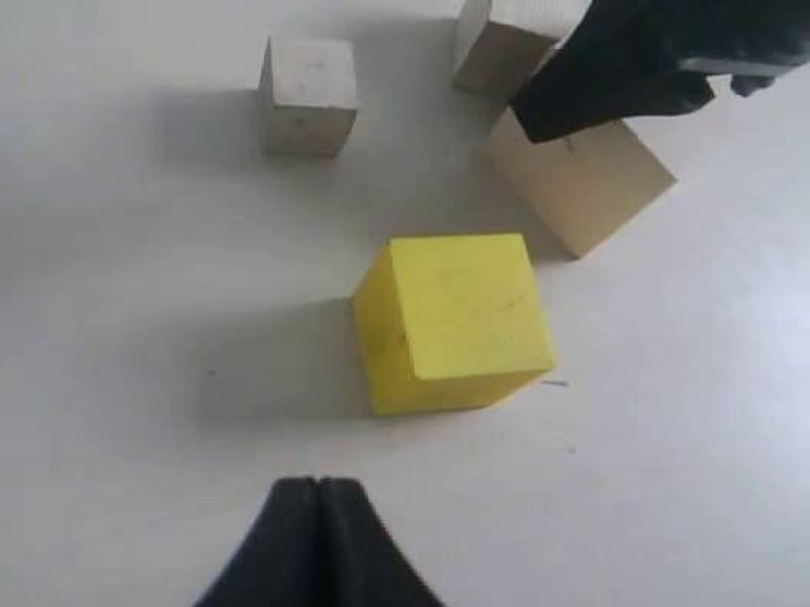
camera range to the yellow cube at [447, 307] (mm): 295
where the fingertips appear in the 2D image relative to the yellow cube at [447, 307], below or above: below
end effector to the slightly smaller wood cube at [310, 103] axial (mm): 258
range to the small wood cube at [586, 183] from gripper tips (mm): 291
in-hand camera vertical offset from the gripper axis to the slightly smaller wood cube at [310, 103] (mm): up: 49
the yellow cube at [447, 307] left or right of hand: right
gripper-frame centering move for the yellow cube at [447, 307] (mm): right: 49, then down: 22
